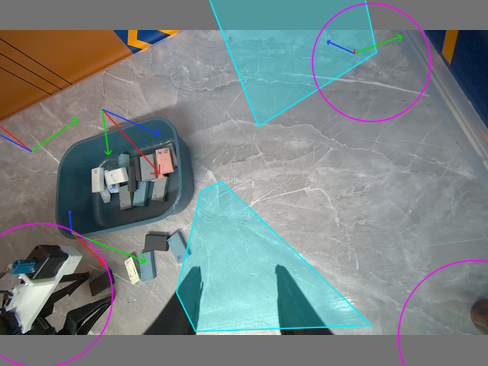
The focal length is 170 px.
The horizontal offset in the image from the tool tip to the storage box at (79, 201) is 31.2cm left.
